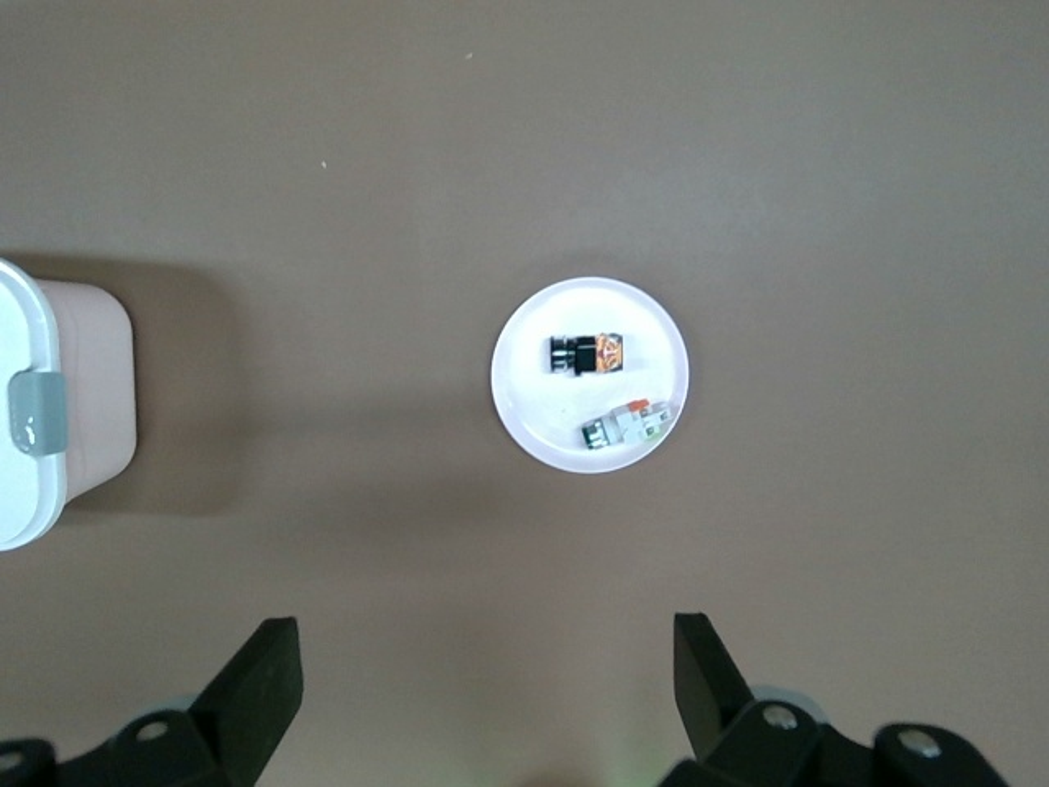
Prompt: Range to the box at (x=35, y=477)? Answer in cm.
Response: 49.5 cm

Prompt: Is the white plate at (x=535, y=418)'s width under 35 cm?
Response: yes

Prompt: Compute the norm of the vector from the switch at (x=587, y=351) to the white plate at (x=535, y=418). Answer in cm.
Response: 8.6 cm

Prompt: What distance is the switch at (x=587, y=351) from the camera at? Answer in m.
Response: 0.586 m

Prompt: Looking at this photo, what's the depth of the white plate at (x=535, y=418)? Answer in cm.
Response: 61.9 cm

